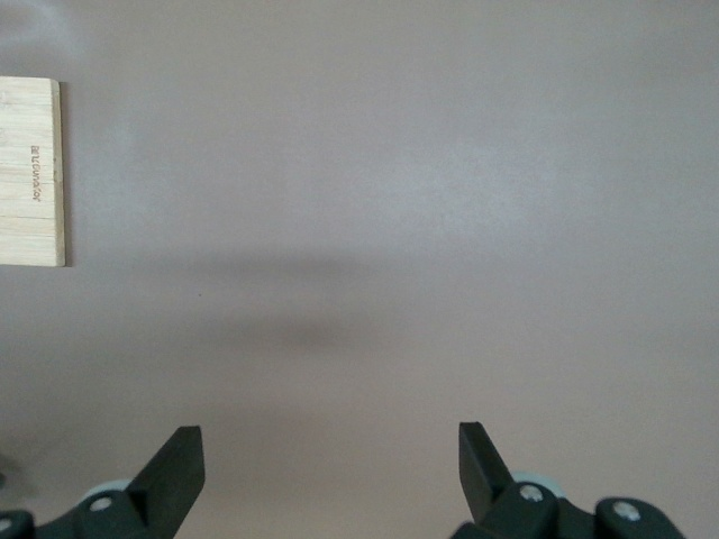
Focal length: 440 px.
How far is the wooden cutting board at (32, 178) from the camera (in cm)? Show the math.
Real size ≈ 23.2 cm
Endpoints: (32, 79), (32, 264)
Apparent size = 264 − 79 = 185 px
Distance = focal length × real size ÷ apparent size = 440 × 23.2 ÷ 185 = 55.2 cm
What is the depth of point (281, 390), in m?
0.581
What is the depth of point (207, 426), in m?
0.594
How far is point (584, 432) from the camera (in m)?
0.564
